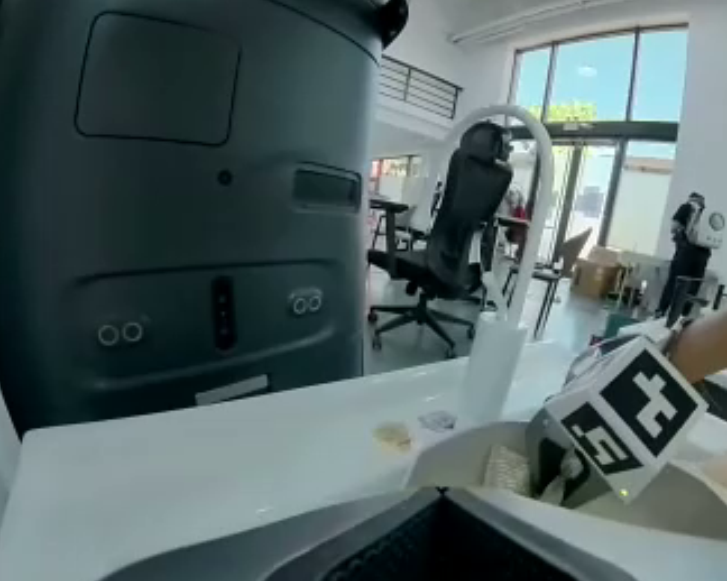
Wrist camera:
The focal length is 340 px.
Depth to point 243,366, please. I need it in cm. A rough figure will do. Spell it out.
Forty-two centimetres
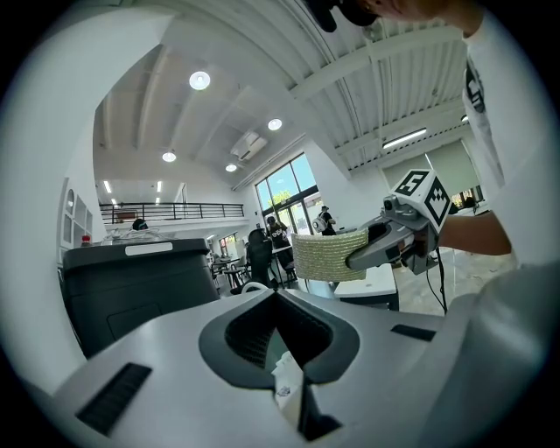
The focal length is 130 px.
Depth to point 346,129, please. I need it in cm. A rough figure will do. Spell it out.
One hundred ninety-six centimetres
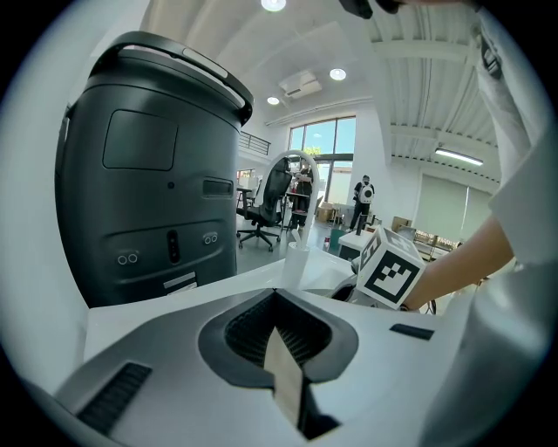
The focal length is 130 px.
Depth to point 216,193, please. I need it in cm. A rough figure will do. Spell it out.
Thirty-six centimetres
